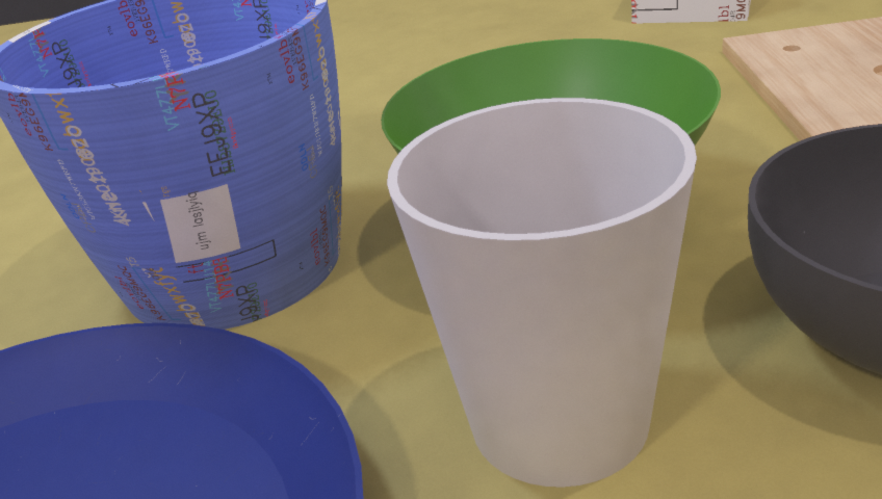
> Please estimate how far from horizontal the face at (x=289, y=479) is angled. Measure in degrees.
Approximately 33°.
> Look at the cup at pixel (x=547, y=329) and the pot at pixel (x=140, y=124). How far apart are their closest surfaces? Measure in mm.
Approximately 83 mm.
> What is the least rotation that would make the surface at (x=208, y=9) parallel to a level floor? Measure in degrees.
Approximately 87°.
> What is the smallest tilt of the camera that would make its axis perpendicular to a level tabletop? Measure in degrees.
Approximately 58°.
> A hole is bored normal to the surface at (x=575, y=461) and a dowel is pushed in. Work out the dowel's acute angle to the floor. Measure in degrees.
Approximately 7°.
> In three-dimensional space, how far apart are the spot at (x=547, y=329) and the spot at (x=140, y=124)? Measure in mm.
Approximately 175 mm.
